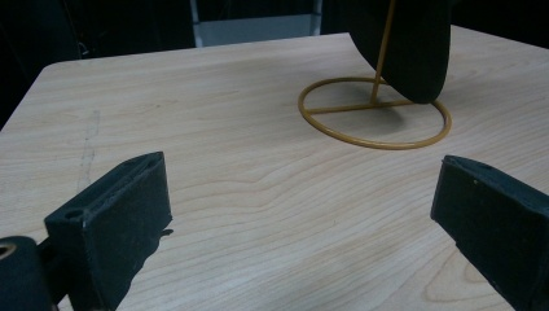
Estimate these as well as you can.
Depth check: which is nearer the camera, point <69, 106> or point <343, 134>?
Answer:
point <343, 134>
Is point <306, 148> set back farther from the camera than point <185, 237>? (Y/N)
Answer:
Y
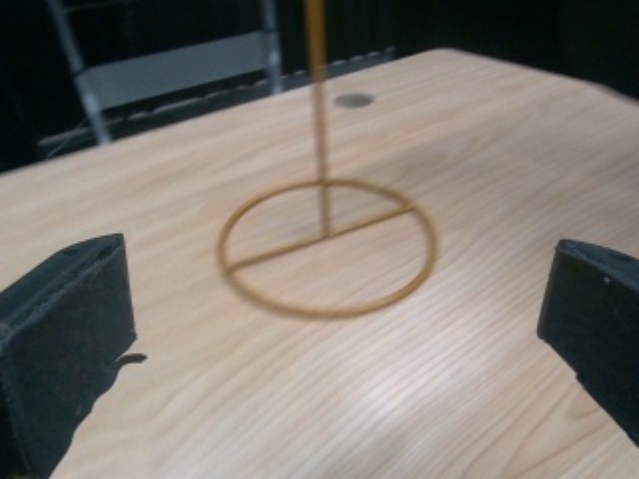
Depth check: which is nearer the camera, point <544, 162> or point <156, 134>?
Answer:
point <544, 162>
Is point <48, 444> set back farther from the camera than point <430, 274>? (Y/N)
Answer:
N
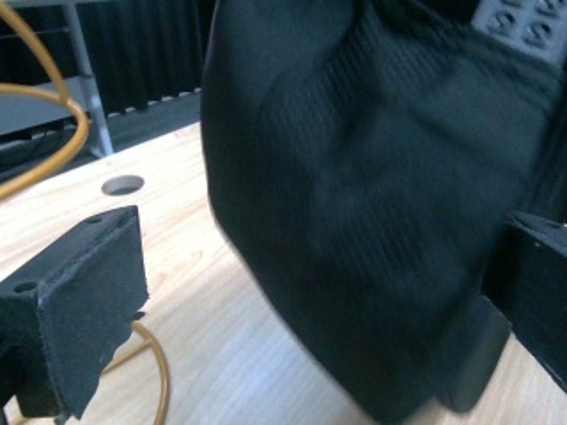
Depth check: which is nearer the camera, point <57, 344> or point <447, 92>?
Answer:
point <57, 344>
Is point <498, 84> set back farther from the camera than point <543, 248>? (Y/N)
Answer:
Y
